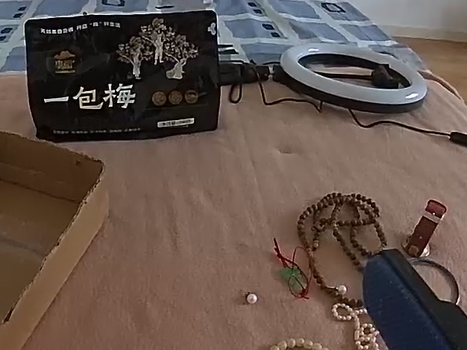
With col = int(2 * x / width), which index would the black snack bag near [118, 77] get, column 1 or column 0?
column 0
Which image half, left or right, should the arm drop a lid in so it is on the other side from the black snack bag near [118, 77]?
right
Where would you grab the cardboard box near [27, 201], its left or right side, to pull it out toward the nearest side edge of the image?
left
